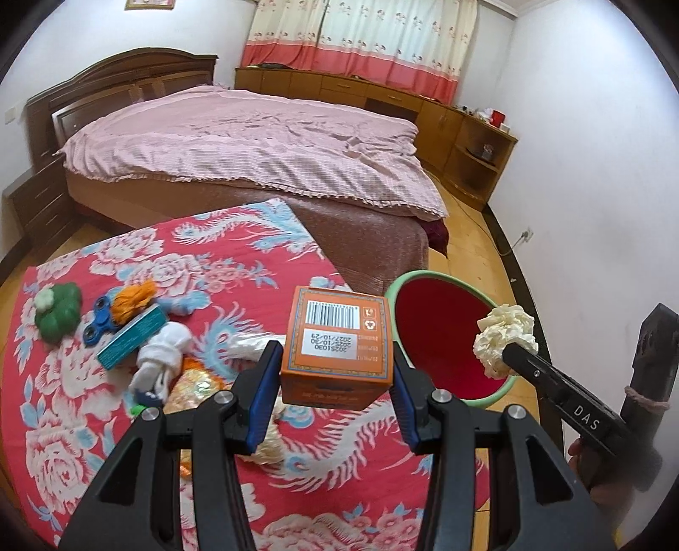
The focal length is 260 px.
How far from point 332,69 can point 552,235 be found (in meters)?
2.88

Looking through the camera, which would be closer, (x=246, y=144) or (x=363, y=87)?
(x=246, y=144)

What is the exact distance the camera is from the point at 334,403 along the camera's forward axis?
113mm

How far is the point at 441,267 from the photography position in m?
1.37

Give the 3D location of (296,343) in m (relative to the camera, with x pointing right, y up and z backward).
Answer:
(-0.015, -0.024, -0.098)

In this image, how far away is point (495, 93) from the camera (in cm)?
200.8

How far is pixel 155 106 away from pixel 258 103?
0.78 meters

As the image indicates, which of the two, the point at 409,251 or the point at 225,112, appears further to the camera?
the point at 225,112

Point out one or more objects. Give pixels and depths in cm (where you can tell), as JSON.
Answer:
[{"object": "white sock", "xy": [163, 352], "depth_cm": 19.2}, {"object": "orange cardboard box", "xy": [337, 339], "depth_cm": 10.1}, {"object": "green plush toy", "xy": [59, 313]}, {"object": "pink-covered bed", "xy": [254, 153], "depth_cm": 74.5}, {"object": "blue fidget spinner", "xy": [99, 321]}, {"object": "bin", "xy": [441, 339], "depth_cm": 50.8}]

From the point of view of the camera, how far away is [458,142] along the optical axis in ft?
6.86

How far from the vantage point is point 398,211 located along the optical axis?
2.269 feet

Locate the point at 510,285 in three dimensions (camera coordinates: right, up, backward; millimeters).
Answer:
(1119, -34, -1413)

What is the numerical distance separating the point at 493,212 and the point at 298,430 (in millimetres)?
2289

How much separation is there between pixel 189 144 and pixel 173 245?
710 millimetres

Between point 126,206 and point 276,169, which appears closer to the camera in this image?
point 276,169

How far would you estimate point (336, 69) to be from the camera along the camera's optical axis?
234.6cm

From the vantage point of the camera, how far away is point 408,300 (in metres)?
0.44

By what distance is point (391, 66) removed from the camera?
2.22 meters
